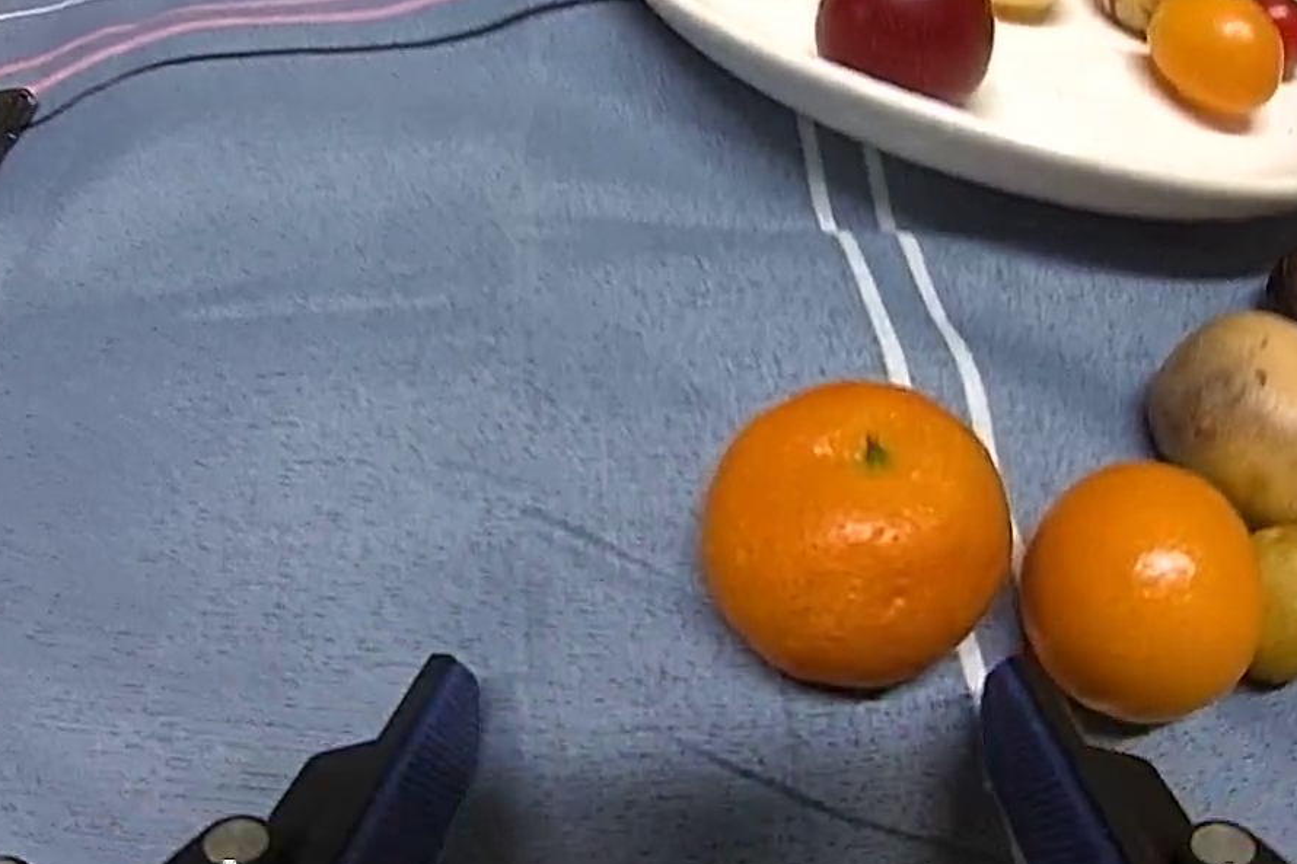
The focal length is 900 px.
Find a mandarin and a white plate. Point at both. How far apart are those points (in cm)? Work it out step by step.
Mandarin: pixel (859, 512), depth ≈ 11.3 cm
White plate: pixel (1070, 117), depth ≈ 20.8 cm
Difference in the image plane ≈ 11.6 cm
Depth difference = 20.8 − 11.3 = 9.5 cm
Distance = √(difference in the image plane² + depth difference²) = √(11.6² + 9.5²) = 15.0 cm
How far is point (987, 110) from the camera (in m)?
0.206
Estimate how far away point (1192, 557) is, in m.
0.111
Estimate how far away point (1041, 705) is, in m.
0.099
